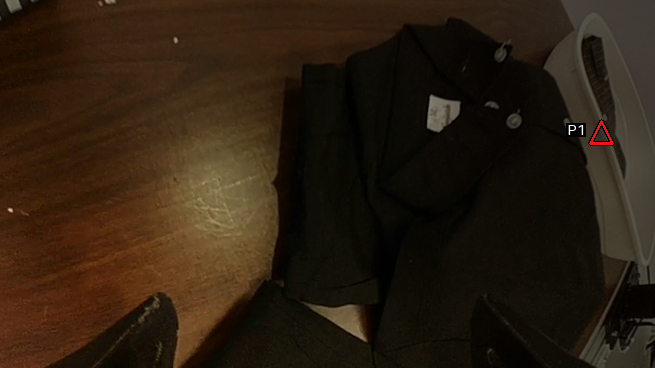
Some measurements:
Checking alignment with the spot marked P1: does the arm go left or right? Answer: Right
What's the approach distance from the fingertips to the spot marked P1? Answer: About 23.5 cm
